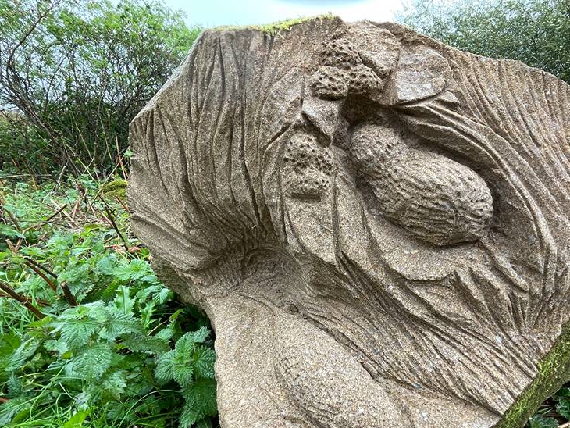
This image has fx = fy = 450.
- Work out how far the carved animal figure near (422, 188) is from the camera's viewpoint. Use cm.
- It's 64.2 cm away.
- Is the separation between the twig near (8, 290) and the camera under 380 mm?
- No
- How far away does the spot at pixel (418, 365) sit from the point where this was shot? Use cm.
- I'd say 64.9 cm.
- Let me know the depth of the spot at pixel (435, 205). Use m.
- Close to 0.640 m.
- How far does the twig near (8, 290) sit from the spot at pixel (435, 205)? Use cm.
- Looks like 85.9 cm.
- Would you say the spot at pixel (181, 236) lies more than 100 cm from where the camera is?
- No
